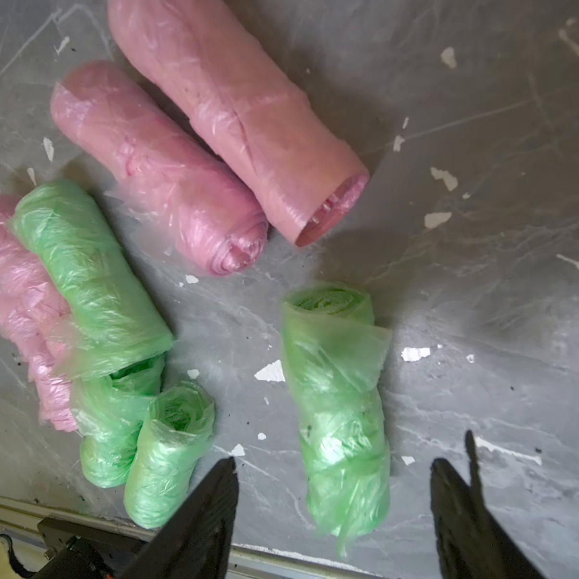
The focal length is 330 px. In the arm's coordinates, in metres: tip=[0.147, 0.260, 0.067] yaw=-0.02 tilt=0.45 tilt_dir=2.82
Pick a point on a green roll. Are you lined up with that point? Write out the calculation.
Green roll: pixel (336, 346)
Going straight down, the gripper lands at: (364, 407)
Gap right in the picture ≈ -0.009 m
Gap up in the picture ≈ 0.025 m
Picture right, in the arm's axes = (cos(yaw), sin(yaw)) = (cos(-0.02), sin(-0.02)) = (1.000, -0.020)
Picture up, in the arm's axes = (-sin(yaw), cos(yaw)) = (0.020, 1.000)
Move = gap right * picture right + gap up * picture up = -0.009 * (1.000, -0.020) + 0.025 * (0.020, 1.000) = (-0.008, 0.025) m
New position = tip + move = (0.147, 0.260) + (-0.008, 0.025) = (0.139, 0.285) m
Distance to move = sqrt((-0.008)^2 + 0.025^2) = 0.026 m
Lined up (within 0.02 m)? 0.026 >= 0.02, so no
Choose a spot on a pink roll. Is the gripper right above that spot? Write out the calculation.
Pink roll: pixel (185, 41)
Going straight down, the gripper lands at: (364, 407)
Gap right in the picture ≈ -0.068 m
Gap up in the picture ≈ 0.117 m
Picture right, in the arm's axes = (cos(yaw), sin(yaw)) = (cos(-0.02), sin(-0.02)) = (1.000, -0.020)
Picture up, in the arm's axes = (-sin(yaw), cos(yaw)) = (0.020, 1.000)
Move = gap right * picture right + gap up * picture up = -0.068 * (1.000, -0.020) + 0.117 * (0.020, 1.000) = (-0.066, 0.118) m
New position = tip + move = (0.147, 0.260) + (-0.066, 0.118) = (0.081, 0.378) m
Distance to move = sqrt((-0.066)^2 + 0.118^2) = 0.135 m
Lined up (within 0.02 m)? 0.135 >= 0.02, so no
